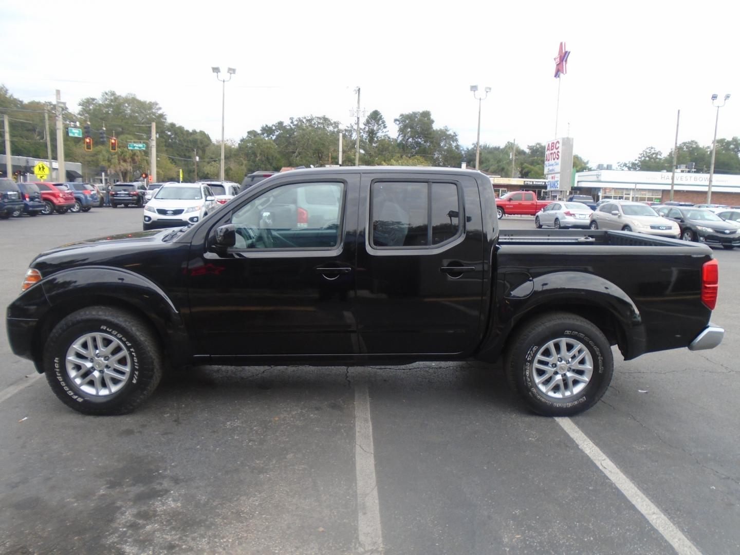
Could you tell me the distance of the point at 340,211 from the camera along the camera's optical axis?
177 inches

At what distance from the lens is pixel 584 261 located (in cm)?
454

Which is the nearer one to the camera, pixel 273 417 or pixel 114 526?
pixel 114 526

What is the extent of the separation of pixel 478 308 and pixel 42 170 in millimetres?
41666

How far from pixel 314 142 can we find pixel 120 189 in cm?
2943

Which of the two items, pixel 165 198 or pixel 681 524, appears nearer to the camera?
pixel 681 524

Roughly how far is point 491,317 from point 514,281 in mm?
337

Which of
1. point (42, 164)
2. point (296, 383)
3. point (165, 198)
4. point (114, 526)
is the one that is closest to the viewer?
point (114, 526)

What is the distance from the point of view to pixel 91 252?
4.50 metres

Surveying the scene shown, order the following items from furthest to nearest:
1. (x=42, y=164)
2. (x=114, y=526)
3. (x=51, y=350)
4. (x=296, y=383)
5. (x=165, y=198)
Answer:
1. (x=42, y=164)
2. (x=165, y=198)
3. (x=296, y=383)
4. (x=51, y=350)
5. (x=114, y=526)

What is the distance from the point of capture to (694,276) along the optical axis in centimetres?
462

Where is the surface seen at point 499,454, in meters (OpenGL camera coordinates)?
(0.89, -1.21, -4.04)

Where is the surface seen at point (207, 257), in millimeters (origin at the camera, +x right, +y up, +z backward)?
(-1215, 148, -4410)

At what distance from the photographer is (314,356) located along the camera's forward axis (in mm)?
4590

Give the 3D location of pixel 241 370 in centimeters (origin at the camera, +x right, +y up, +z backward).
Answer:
(-126, -91, -575)

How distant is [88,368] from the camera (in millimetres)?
4480

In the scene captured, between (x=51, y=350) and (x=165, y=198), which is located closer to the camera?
(x=51, y=350)

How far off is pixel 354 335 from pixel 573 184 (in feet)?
245

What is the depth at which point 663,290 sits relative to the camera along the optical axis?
4609mm

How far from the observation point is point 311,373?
224 inches

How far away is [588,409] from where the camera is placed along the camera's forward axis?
476 centimetres

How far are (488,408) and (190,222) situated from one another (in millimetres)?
15486

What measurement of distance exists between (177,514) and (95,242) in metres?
2.55
